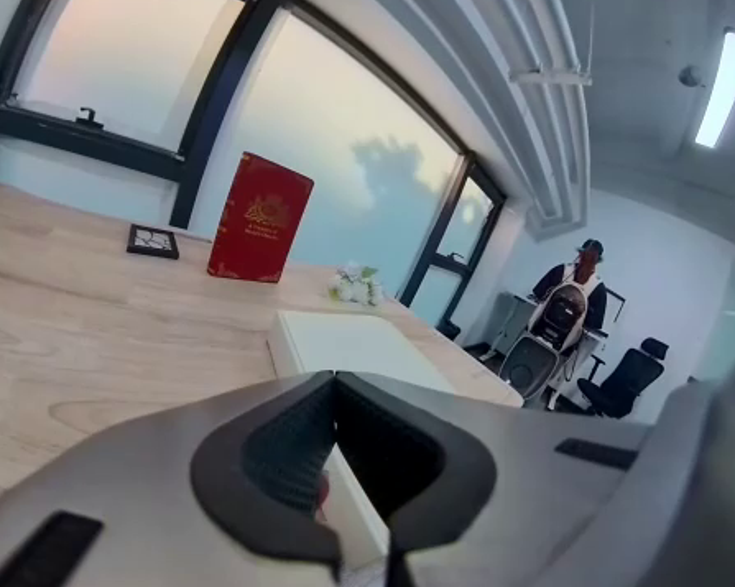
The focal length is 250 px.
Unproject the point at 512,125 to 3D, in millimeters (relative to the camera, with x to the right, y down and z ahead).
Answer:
(1069, -1133, 1413)

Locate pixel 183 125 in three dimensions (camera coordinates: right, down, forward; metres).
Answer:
(-0.697, -0.626, 0.655)

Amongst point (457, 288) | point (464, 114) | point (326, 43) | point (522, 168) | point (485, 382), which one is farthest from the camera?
point (457, 288)

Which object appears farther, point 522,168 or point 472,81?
point 522,168

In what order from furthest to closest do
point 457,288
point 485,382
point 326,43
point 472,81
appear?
point 457,288 > point 472,81 > point 326,43 > point 485,382

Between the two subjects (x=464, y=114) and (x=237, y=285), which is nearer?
(x=237, y=285)

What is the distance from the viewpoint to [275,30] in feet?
2.108

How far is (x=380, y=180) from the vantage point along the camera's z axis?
1.395 m

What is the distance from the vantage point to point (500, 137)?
4.584ft

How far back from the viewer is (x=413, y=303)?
2.173 meters

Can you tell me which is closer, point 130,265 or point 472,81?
point 130,265

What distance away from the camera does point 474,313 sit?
2.511 metres

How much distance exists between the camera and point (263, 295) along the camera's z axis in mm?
508

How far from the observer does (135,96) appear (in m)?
0.488

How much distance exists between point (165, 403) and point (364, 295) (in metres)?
0.575

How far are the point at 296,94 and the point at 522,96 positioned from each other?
1.252m

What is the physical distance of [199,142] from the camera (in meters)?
0.672

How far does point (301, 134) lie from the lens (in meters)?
0.978

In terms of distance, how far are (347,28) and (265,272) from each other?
119.1 centimetres

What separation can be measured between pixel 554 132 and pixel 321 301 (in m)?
1.799

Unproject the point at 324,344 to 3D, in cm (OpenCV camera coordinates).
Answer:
(-5.8, 7.1, 34.1)

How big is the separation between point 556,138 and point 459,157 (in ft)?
2.329

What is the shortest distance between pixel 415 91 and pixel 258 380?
5.176 ft
